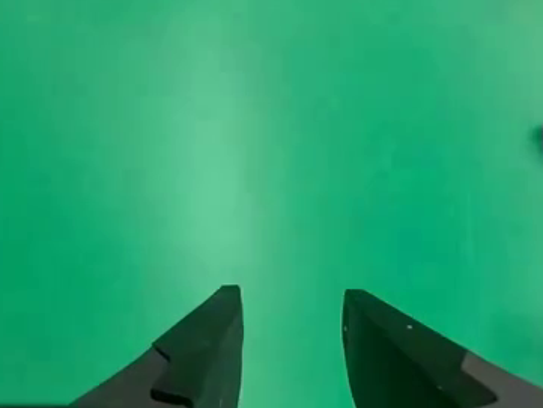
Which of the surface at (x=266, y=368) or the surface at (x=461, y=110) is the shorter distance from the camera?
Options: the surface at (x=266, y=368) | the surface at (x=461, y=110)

the surface at (x=266, y=368)

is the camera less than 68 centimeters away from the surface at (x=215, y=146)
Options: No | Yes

Yes

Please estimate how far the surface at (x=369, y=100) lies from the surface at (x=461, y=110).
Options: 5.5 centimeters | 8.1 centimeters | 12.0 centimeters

8.1 centimeters

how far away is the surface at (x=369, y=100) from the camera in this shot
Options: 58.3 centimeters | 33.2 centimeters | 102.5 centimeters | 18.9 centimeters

33.2 centimeters

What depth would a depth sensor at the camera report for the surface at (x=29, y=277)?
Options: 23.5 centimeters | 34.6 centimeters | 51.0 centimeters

23.5 centimeters

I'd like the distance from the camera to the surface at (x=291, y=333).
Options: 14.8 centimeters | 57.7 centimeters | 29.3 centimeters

29.3 centimeters

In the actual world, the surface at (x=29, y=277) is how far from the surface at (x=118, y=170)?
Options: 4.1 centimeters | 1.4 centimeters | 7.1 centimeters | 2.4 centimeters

7.1 centimeters

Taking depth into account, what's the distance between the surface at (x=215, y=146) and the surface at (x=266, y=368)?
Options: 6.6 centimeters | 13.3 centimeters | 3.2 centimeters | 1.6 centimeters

13.3 centimeters

